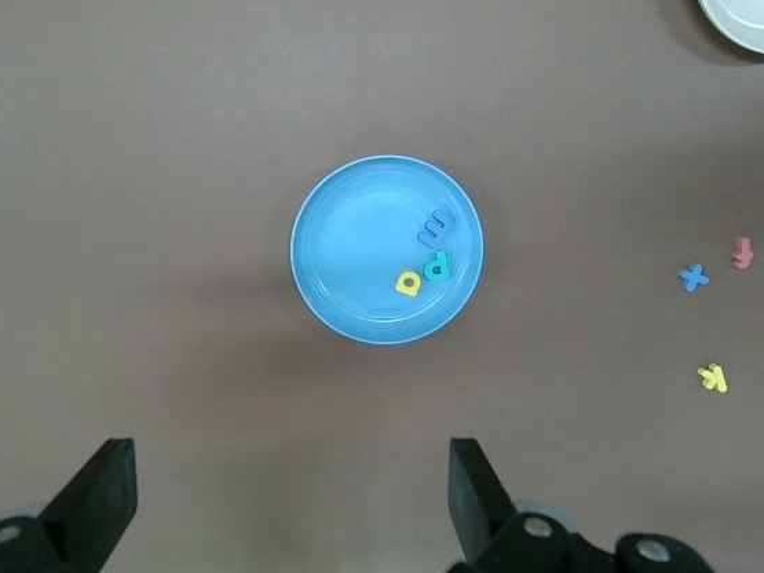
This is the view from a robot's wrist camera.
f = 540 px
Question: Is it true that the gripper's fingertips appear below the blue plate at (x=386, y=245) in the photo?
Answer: Yes.

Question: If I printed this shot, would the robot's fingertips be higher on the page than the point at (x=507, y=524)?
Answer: Yes.

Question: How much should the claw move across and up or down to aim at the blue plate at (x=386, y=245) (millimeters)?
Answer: 71 mm right and 30 mm up should do it.

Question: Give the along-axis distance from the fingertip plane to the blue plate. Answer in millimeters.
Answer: About 403 mm along the axis.

